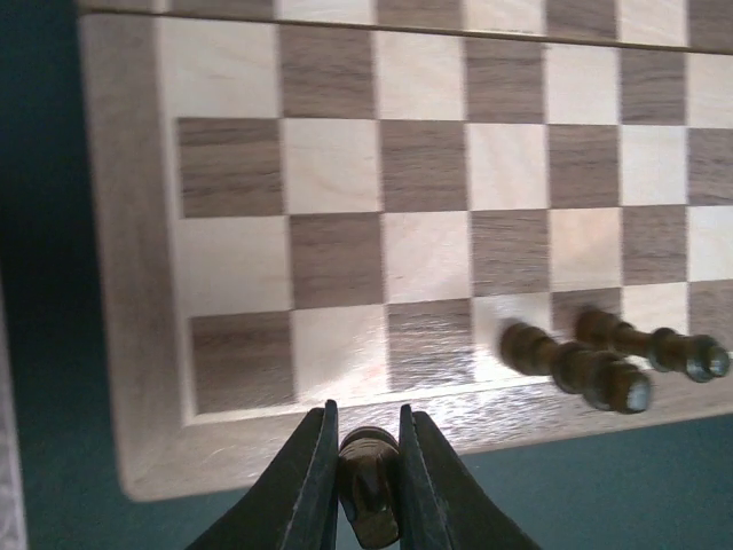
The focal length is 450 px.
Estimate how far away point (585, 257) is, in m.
0.163
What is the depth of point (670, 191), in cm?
17.0
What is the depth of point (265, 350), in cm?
14.0
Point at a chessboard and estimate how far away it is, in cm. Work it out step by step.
Location: (335, 205)
Endpoints: (406, 30), (435, 419)
Span in the image = √((435 - 406)² + (419 - 30)²) = 390 px
True span ≈ 13.0 cm
Depth = focal length · true span / span in the image = 450 · 13.0 / 390 = 15.0 cm
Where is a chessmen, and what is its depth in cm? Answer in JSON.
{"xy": [609, 383], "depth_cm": 11.1}
